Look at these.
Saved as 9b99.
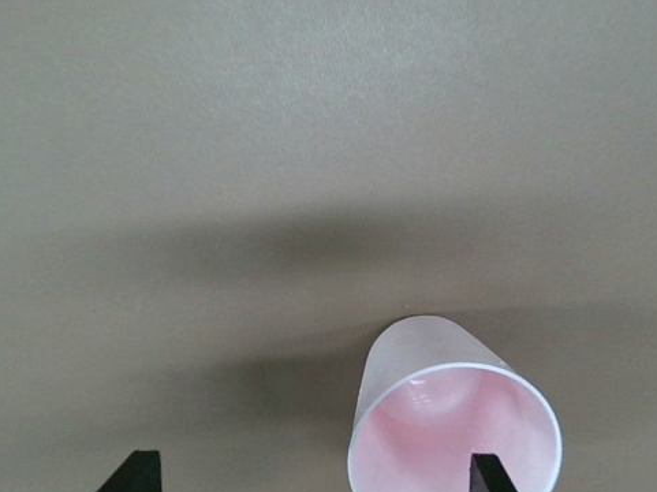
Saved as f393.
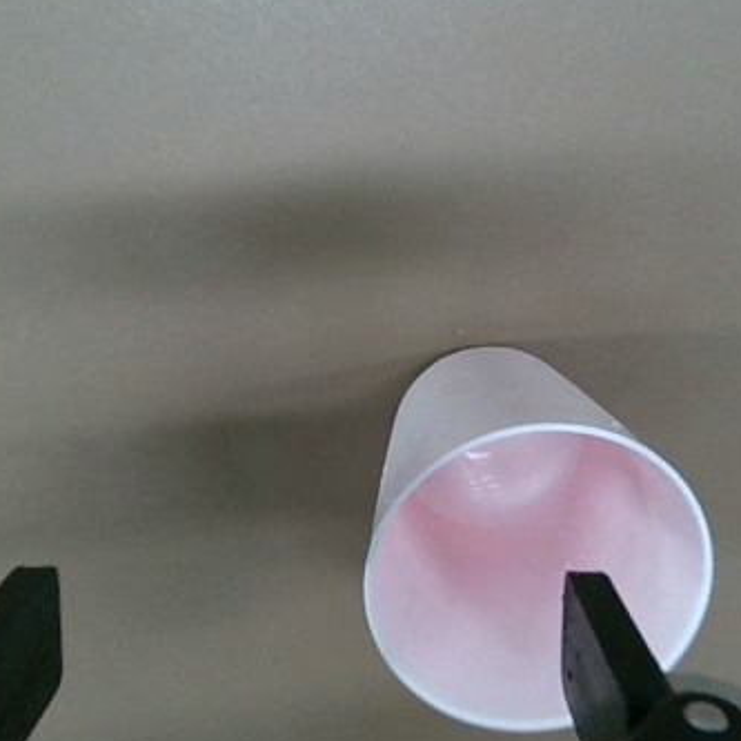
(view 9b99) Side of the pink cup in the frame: right.
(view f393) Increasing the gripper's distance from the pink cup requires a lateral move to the left.
